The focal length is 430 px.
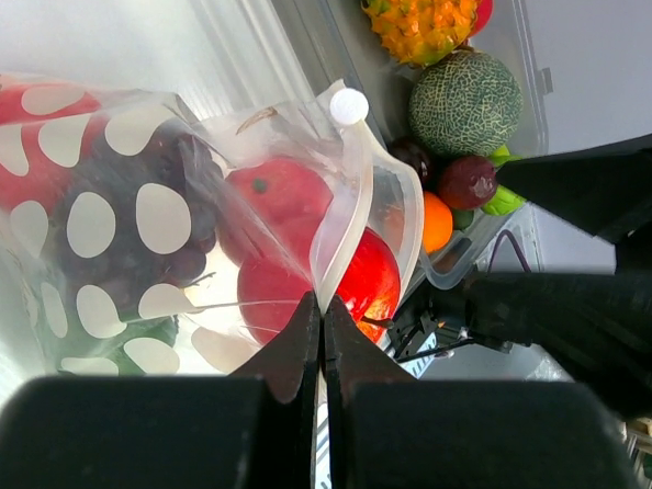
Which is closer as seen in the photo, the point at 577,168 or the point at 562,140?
the point at 577,168

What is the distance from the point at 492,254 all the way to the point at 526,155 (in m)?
0.16

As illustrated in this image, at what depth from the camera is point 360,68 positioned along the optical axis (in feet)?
1.51

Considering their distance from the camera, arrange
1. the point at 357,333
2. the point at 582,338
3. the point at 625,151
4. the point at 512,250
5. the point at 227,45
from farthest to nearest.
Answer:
the point at 512,250, the point at 227,45, the point at 625,151, the point at 582,338, the point at 357,333

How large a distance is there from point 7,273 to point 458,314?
46.6 cm

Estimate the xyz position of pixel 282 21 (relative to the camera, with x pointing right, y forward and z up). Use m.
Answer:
(-0.040, 0.391, 0.205)

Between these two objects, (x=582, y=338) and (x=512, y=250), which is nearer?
(x=582, y=338)

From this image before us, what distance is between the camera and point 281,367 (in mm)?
82

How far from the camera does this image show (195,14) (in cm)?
34.1

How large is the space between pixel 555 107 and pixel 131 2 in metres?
0.56

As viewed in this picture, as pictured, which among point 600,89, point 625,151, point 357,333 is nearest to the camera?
point 357,333

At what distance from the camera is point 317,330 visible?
0.11 metres

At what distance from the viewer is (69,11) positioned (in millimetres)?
287

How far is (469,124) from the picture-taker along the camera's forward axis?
433 mm

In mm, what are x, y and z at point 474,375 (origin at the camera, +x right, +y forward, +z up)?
(245, 698, -216)

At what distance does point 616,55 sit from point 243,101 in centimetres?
50.3

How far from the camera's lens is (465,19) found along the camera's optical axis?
1.325 feet

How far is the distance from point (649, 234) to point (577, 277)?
92mm

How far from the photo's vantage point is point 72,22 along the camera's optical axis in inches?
11.36

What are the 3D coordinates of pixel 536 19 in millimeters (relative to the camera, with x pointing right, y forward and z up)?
(266, 534, 286)

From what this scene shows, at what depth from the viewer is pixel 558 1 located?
56.0 centimetres

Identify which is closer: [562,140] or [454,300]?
[454,300]

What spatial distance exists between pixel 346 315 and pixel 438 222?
14.31 inches
